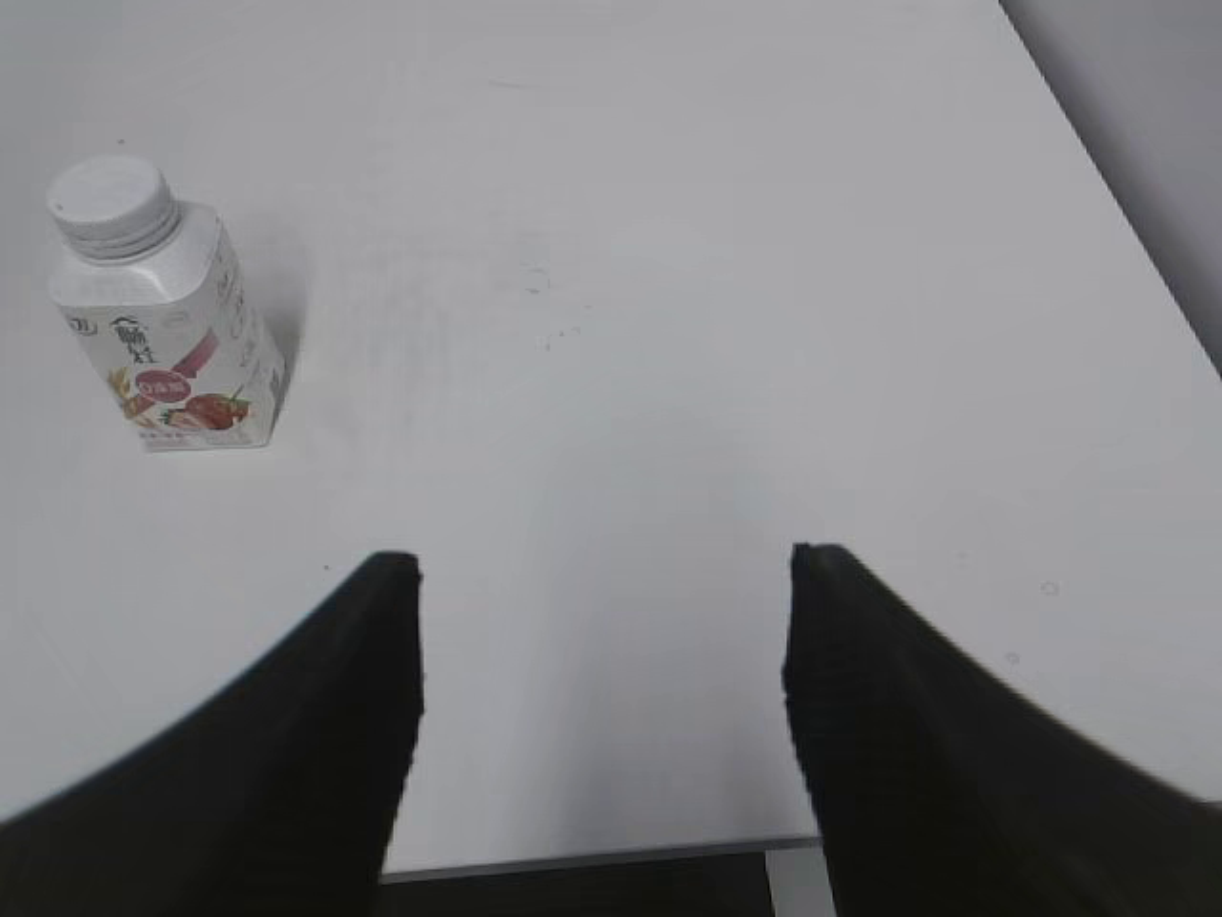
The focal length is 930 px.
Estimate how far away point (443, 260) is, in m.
0.50
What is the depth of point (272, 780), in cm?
7.1
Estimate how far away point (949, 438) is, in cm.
43.5
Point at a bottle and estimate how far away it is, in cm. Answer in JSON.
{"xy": [168, 335], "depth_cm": 36.1}
